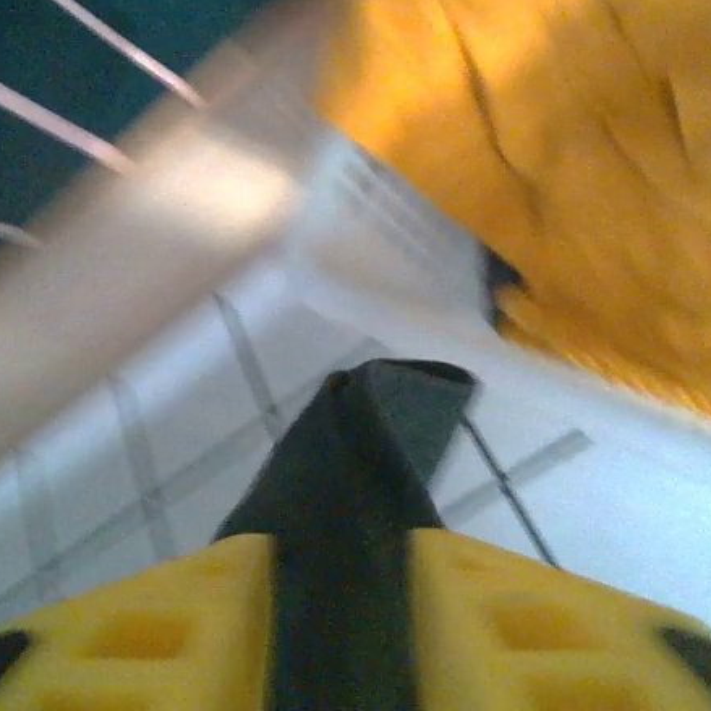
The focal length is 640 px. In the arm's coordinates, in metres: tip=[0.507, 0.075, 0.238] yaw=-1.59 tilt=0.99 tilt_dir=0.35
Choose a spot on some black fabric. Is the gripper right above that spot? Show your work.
Black fabric: at (340, 496)
Where the gripper would land: (342, 565)
Gap right in the image ≈ -0.002 m
Gap up in the image ≈ 0.011 m
Image right, in the arm's axes = (cos(yaw), sin(yaw)) = (cos(-1.59), sin(-1.59)) = (-0.019, -1.000)
Image up, in the arm's axes = (-sin(yaw), cos(yaw)) = (1.000, -0.019)
Move = gap right × image right + gap up × image up = -0.002 × (-0.019, -1.000) + 0.011 × (1.000, -0.019) = (0.011, 0.002) m
Goal = tip + move = (0.507, 0.075) + (0.011, 0.002) = (0.518, 0.077) m
Length of the move = √(0.011² + 0.002²) = 0.011 m
Lined up (within 0.02 m)? 0.011 < 0.02, so yes
